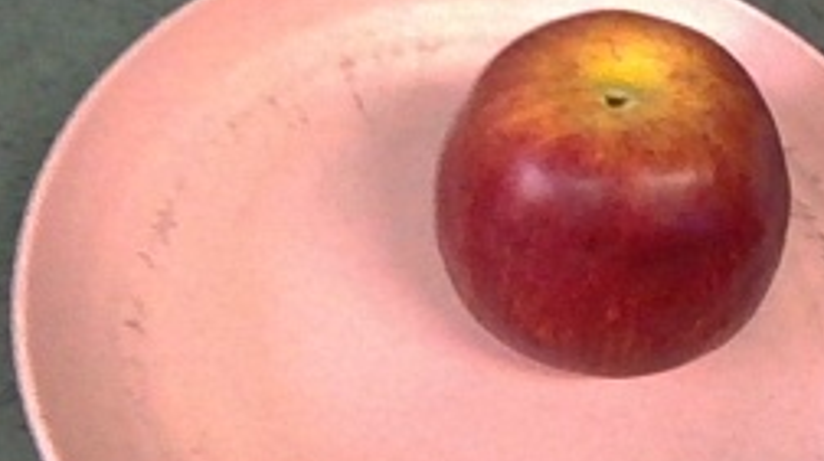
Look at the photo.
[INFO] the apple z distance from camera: 263 millimetres
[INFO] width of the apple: 76 millimetres
